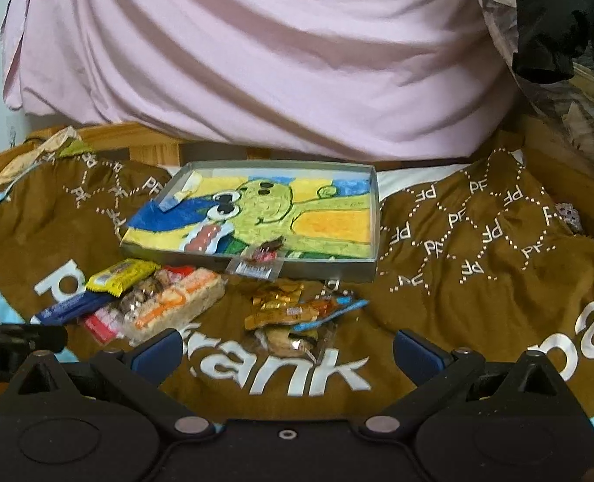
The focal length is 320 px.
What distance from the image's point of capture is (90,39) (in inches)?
20.45

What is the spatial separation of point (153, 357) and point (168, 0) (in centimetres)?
67.7

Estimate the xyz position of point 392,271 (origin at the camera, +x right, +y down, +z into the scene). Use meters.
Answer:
(0.119, 0.038, 0.396)

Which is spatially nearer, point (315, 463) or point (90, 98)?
point (315, 463)

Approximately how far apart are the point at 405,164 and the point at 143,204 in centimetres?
48.2

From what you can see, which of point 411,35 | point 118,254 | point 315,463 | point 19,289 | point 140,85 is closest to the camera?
point 315,463

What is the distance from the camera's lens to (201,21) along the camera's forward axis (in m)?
0.513

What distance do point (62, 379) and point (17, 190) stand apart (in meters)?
0.496

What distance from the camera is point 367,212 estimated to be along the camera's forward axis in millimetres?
492

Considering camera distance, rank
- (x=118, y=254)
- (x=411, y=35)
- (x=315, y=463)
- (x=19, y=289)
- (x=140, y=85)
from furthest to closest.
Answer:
(x=140, y=85)
(x=411, y=35)
(x=118, y=254)
(x=19, y=289)
(x=315, y=463)

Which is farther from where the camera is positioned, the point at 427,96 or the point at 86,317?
the point at 427,96

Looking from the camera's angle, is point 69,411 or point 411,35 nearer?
point 69,411

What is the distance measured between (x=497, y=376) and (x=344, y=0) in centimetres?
67.1

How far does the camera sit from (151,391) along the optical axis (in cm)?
6.4

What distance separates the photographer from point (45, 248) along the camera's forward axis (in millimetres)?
343

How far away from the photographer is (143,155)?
0.623 m

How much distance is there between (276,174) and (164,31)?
361 mm

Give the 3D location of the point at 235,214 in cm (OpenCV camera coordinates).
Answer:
(-9.8, -4.2, 50.9)

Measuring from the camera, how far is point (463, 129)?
56.1cm

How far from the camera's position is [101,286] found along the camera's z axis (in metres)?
0.324

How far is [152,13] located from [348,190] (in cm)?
51.1

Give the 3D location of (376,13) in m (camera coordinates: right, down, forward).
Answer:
(0.158, -0.447, 0.512)

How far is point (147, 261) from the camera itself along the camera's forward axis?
0.419 meters
